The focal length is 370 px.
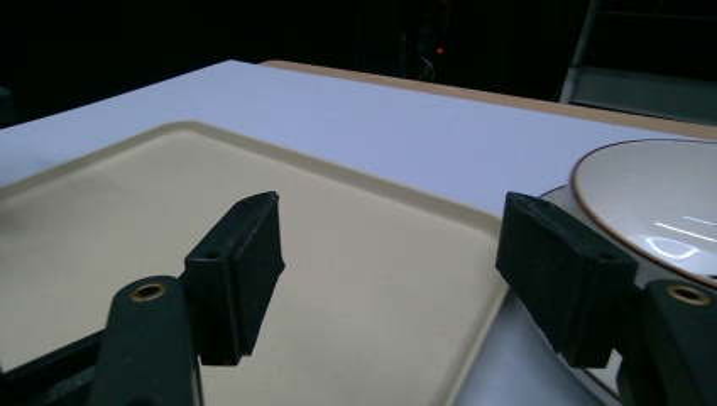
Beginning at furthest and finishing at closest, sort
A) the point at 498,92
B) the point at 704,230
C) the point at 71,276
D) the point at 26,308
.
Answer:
the point at 498,92 → the point at 71,276 → the point at 26,308 → the point at 704,230

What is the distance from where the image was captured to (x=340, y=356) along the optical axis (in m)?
0.18

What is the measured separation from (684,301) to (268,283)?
8.2cm

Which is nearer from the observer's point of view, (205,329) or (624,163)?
(205,329)

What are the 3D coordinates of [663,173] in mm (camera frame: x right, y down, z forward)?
(149, -14, 177)

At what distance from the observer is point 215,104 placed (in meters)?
0.47

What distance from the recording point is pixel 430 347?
178 mm

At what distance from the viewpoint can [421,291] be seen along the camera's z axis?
207 mm

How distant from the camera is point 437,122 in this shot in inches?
15.59

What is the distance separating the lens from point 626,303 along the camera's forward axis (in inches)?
2.67

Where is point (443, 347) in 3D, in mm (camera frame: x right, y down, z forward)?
(42, 70, 177)

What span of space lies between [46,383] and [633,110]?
1.76 m

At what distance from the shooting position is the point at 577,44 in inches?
53.57

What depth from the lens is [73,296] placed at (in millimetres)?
217

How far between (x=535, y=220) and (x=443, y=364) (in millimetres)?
111

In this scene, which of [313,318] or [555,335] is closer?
[555,335]

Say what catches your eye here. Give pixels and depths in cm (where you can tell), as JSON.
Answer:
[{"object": "tray", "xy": [109, 246], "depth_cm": 25.2}, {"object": "plate", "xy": [558, 198]}]

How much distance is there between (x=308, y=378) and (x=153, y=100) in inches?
18.29
